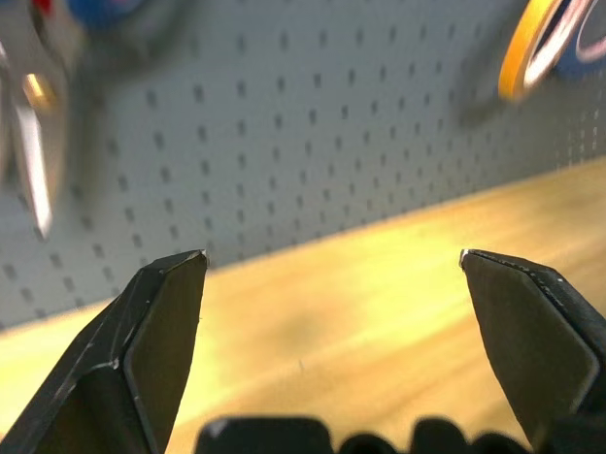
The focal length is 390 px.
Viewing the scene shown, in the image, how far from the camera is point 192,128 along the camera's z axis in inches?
8.99

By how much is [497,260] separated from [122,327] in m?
0.083

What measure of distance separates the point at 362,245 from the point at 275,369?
12.3 cm

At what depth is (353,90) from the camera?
0.865 feet

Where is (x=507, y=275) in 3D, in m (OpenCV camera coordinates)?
(0.046, 0.011, 0.086)

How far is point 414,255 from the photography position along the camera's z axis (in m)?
0.310

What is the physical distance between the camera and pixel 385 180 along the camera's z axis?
346 millimetres

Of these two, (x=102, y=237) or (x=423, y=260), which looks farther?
(x=423, y=260)

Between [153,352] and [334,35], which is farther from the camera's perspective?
[334,35]

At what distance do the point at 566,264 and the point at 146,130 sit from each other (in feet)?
1.083

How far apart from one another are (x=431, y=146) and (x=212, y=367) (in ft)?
0.848

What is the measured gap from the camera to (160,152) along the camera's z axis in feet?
0.753

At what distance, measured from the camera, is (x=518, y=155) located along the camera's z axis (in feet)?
1.338

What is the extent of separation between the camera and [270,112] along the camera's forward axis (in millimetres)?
245

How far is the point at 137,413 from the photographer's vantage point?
6.4 centimetres

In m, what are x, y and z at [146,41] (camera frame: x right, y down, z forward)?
(-0.075, -0.090, 0.183)

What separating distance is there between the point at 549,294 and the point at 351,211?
0.282 metres

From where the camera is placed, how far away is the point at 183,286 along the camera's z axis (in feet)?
0.283

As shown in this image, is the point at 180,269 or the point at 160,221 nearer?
the point at 180,269

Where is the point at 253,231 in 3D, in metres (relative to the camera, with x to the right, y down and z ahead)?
(-0.040, 0.004, 0.312)

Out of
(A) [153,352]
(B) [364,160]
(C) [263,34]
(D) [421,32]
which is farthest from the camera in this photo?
(B) [364,160]

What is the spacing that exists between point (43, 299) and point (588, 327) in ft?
1.006

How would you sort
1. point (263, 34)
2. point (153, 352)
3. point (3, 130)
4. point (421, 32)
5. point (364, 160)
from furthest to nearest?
point (364, 160) > point (421, 32) > point (263, 34) > point (3, 130) > point (153, 352)
